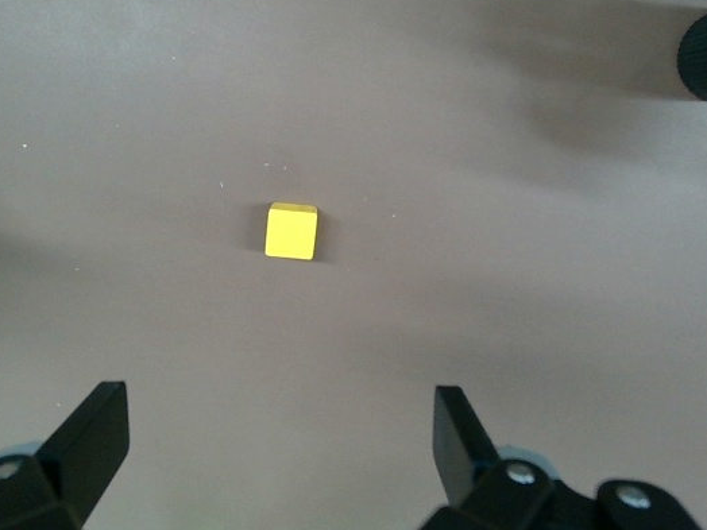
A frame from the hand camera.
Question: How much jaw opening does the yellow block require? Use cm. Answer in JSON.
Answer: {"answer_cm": 4.8}

